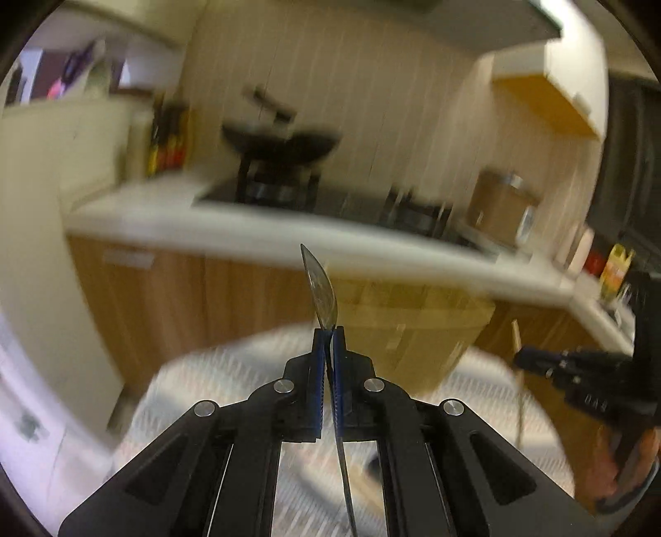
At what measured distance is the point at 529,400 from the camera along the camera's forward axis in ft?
0.940

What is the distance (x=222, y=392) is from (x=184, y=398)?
4.8 cm

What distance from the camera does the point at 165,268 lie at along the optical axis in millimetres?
412

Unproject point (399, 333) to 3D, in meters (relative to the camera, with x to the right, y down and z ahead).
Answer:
(0.062, 0.053, 0.218)

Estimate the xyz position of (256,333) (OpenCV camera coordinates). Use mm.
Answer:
(-153, 124, 505)

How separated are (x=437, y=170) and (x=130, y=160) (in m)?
1.068

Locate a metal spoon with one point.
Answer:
(320, 285)

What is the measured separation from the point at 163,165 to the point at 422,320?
809 mm

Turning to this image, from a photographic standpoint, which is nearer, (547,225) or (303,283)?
(303,283)

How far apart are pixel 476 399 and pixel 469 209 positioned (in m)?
0.729

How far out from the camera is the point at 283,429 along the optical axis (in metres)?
0.065

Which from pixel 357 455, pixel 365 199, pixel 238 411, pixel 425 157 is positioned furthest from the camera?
pixel 425 157

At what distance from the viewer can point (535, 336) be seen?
0.644 metres

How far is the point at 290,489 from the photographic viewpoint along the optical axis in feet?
0.570

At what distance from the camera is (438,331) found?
22.5 cm

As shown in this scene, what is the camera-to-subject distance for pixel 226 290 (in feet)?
1.477

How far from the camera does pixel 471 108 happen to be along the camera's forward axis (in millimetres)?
778

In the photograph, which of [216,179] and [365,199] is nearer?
[216,179]
